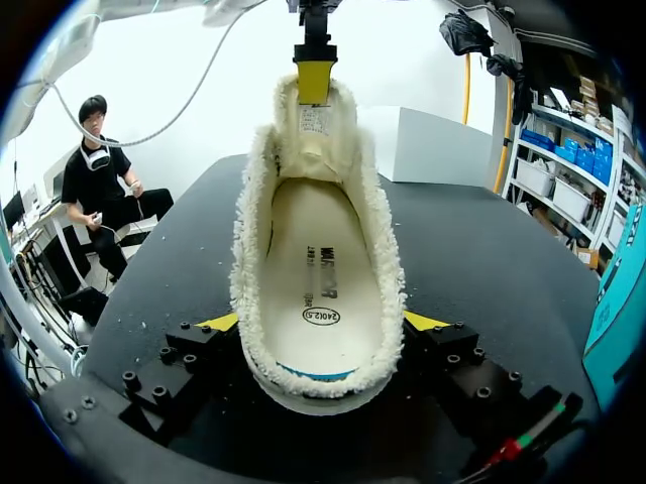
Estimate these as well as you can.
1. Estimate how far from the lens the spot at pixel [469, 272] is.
Roughly 0.160 meters
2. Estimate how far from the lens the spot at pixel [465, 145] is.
Roughly 0.349 meters
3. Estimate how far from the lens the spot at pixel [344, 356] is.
Roughly 0.075 meters
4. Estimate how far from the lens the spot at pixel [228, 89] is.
Roughly 1.076 meters
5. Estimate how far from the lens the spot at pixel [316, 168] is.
Roughly 0.141 meters
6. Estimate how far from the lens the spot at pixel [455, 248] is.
Roughly 0.192 meters
